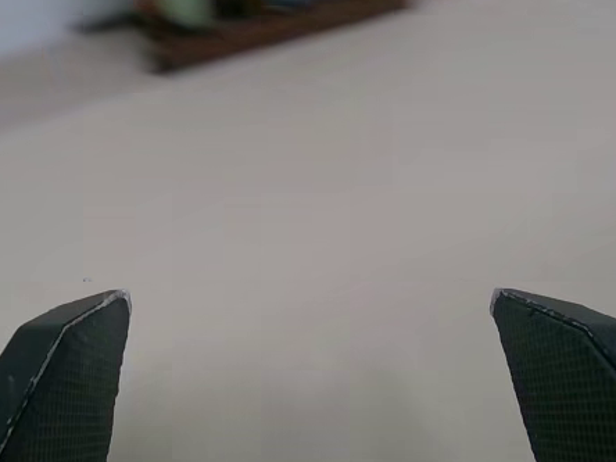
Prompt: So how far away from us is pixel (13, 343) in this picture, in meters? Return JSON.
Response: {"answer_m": 0.07}

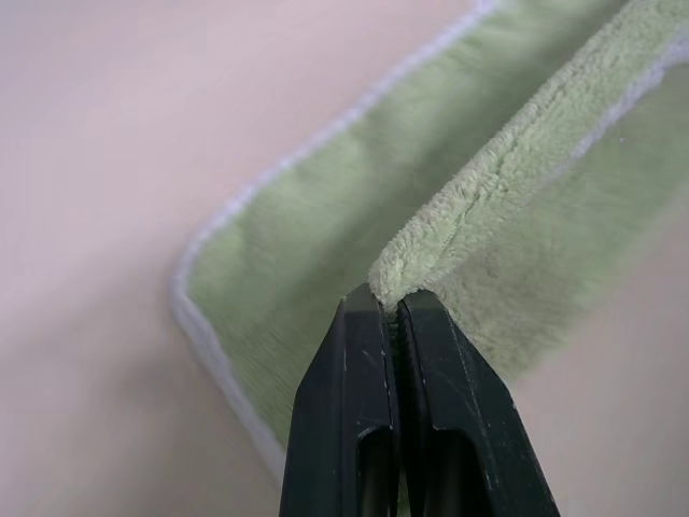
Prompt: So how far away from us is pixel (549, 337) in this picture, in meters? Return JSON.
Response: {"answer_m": 0.11}

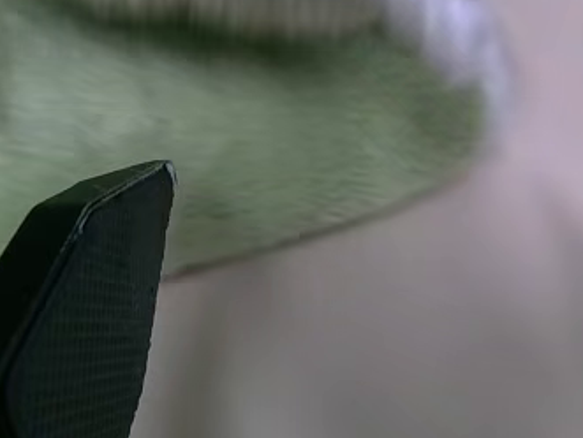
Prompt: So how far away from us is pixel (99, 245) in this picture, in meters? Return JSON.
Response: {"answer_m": 0.08}

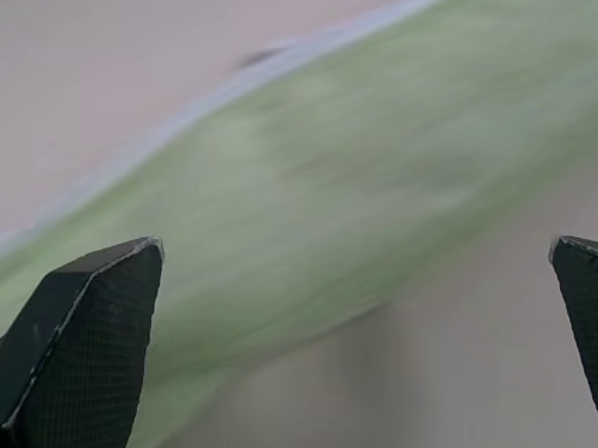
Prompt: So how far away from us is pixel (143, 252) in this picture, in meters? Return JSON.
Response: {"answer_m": 0.09}

